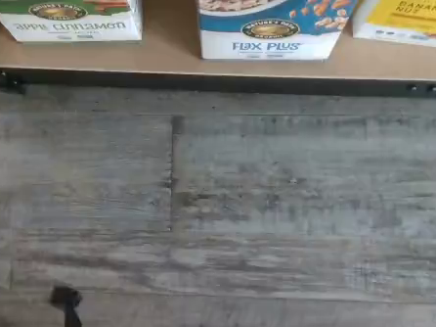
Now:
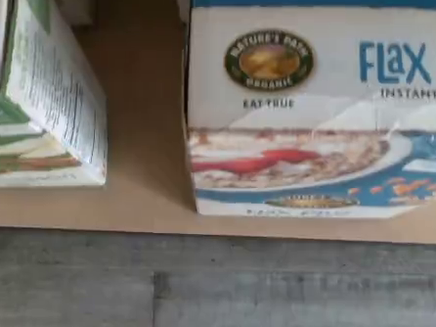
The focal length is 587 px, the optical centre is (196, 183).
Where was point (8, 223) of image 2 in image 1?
[77, 67]
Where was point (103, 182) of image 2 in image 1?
[139, 38]
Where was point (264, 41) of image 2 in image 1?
out of view
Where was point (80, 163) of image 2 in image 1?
[129, 9]
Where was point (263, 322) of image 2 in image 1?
[248, 149]
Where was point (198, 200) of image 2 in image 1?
[202, 35]
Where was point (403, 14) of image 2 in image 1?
out of view
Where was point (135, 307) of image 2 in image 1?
[159, 140]
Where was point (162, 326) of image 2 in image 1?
[178, 152]
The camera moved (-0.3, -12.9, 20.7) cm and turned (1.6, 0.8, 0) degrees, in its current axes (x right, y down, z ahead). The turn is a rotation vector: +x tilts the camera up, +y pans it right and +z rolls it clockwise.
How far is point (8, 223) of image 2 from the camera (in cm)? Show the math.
Match in image 1: (77, 67)
Lens distortion: small
Without the rotation = (77, 67) rotated by (-1.6, -0.8, 0) degrees = (69, 84)
Shift in y = 84 − 223 = -139 px
Pixels from centre = 84 − 183 = -99 px
Depth = (focal length × move down − pixels from centre × move ahead) / shift = (587 × (-12.9) − (-99) × 20.7) / (-139) = (-7572.3 − (-2049.3)) / (-139) = -5523 / (-139) = 39.7 cm
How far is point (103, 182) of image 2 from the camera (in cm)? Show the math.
Match in image 1: (139, 38)
Lens distortion: small
Without the rotation = (139, 38) rotated by (-1.6, -0.8, 0) degrees = (131, 55)
Shift in y = 55 − 182 = -127 px
Pixels from centre = 55 − 183 = -128 px
Depth = (focal length × move down − pixels from centre × move ahead) / shift = (587 × (-12.9) − (-128) × 20.7) / (-127) = (-7572.3 − (-2649.6)) / (-127) = -4922.7 / (-127) = 38.8 cm
